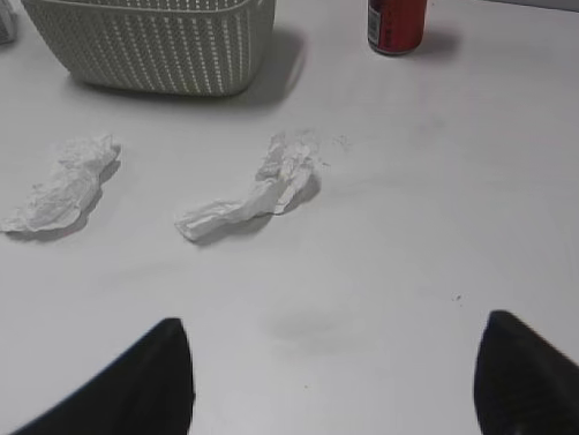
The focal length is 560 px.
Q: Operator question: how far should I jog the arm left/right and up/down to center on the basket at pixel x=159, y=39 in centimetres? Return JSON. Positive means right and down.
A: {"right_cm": -13.7, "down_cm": -3.2}
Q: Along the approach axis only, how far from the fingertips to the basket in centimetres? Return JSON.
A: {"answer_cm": 39.7}
